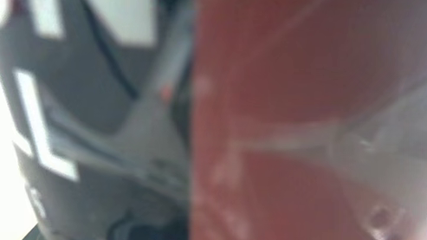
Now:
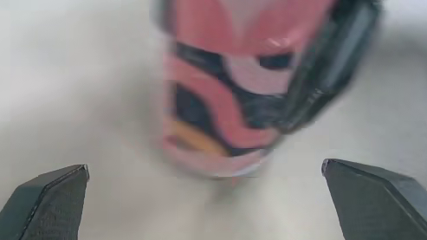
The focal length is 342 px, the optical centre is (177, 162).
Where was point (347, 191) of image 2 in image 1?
on the gripper
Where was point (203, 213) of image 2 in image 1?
out of view
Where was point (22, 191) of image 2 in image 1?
on the gripper
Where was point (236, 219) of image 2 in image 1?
out of view
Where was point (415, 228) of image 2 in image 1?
on the gripper
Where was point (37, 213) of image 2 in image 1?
on the gripper
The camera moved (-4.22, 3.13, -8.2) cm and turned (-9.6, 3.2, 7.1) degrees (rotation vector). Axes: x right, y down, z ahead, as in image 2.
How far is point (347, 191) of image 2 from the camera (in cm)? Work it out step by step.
In image 1: it moves with the camera, so can't triangulate
Depth by eye ≈ 8.9 cm
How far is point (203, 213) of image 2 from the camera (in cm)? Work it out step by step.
In image 1: out of view, so can't triangulate
Depth by eye ≈ 15.4 cm
